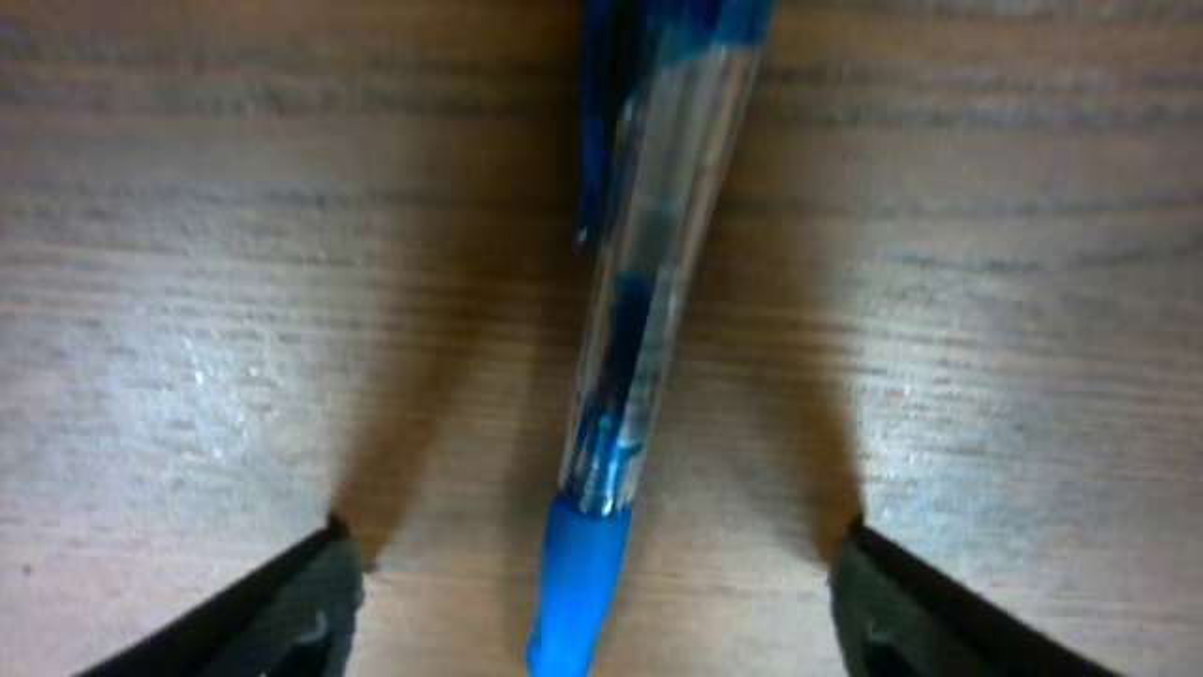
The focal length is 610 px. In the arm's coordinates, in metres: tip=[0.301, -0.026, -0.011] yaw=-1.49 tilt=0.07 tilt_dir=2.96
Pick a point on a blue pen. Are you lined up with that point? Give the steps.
Blue pen: pixel (670, 47)
Spot straight below the gripper: (596, 555)
Gap right in the image ≈ 0.006 m
Gap up in the image ≈ 0.072 m
Image right, in the arm's axes = (cos(yaw), sin(yaw)) = (cos(-1.49), sin(-1.49)) = (0.081, -0.997)
Image up, in the arm's axes = (-sin(yaw), cos(yaw)) = (0.997, 0.081)
Move = gap right × image right + gap up × image up = 0.006 × (0.081, -0.997) + 0.072 × (0.997, 0.081) = (0.072, 0.000) m
Goal = tip + move = (0.301, -0.026) + (0.072, 0.000) = (0.373, -0.026) m
Distance to move = √(0.072² + 0.000²) = 0.072 m
Lined up (within 0.02 m)? 0.072 ≥ 0.02, so no
